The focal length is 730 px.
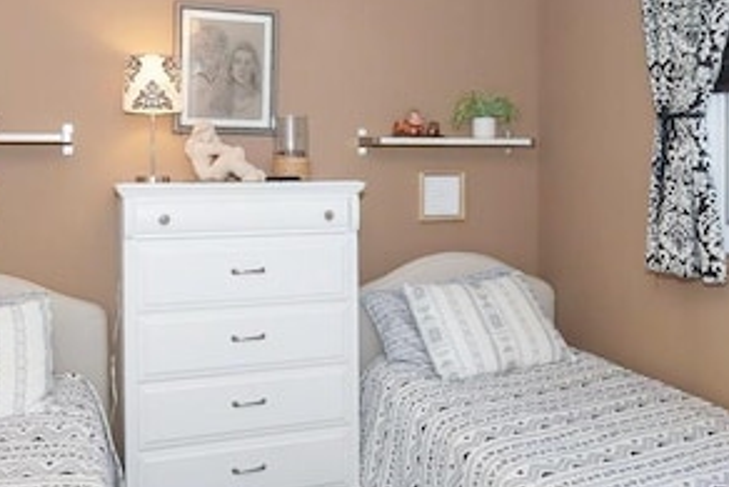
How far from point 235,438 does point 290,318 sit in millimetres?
472

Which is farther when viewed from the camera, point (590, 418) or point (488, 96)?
point (488, 96)

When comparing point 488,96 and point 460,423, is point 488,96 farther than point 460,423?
Yes

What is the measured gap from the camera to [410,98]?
3.37 m

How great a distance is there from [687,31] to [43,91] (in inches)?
95.7

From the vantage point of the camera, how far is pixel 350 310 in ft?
9.42

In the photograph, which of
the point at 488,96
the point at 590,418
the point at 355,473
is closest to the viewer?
the point at 590,418

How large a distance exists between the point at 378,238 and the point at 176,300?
3.47 ft

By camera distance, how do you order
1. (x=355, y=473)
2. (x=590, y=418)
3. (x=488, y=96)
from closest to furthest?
1. (x=590, y=418)
2. (x=355, y=473)
3. (x=488, y=96)

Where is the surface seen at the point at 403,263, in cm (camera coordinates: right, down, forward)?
(18, 8, 341)

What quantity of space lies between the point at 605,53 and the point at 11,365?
259 cm

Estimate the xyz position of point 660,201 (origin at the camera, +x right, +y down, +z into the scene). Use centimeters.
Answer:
(112, -17, 275)

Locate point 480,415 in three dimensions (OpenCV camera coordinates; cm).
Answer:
(38, 55, 247)

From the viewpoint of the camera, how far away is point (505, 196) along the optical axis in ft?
11.7

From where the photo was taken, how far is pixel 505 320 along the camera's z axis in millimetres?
2996

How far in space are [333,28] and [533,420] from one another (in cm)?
184

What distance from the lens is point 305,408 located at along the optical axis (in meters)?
2.84

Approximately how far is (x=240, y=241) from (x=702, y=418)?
1672 millimetres

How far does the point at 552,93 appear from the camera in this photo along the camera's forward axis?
3468 millimetres

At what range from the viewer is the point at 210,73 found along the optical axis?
299 centimetres

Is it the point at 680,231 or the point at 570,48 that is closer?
the point at 680,231

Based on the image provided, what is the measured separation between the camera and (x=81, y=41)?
9.29 feet

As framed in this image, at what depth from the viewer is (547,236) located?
3571mm
